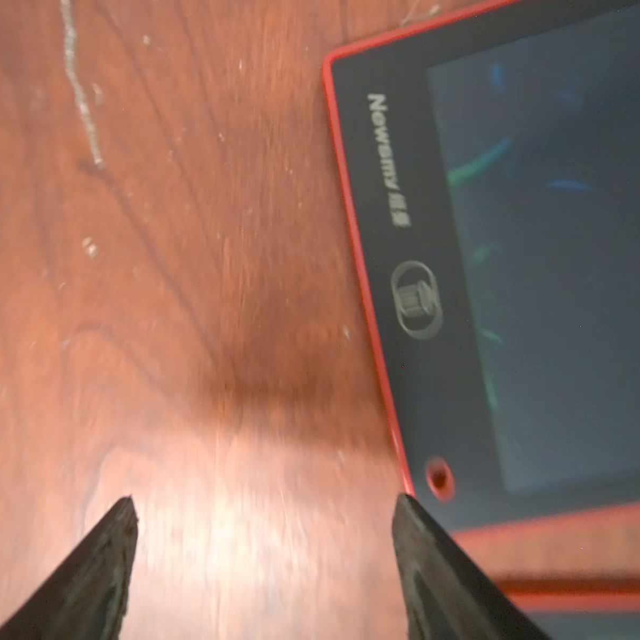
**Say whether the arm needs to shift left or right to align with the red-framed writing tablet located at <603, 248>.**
right

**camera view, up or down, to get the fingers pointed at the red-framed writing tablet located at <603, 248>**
up

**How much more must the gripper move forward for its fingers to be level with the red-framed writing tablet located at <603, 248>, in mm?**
41 mm

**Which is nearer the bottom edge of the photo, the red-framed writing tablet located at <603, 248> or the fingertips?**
the fingertips

